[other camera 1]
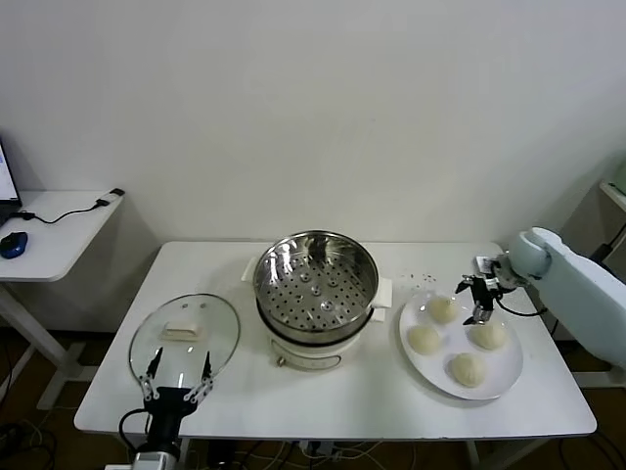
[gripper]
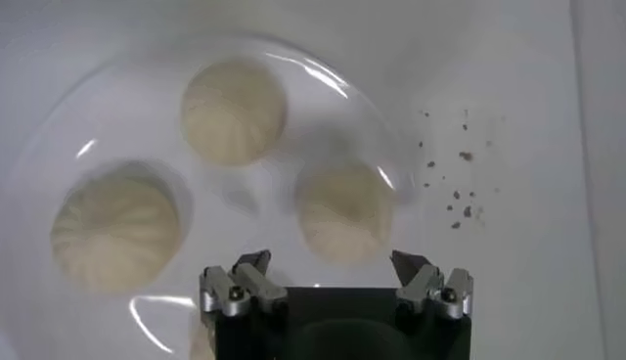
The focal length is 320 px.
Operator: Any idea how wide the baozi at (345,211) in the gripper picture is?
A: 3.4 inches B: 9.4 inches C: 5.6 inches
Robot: A
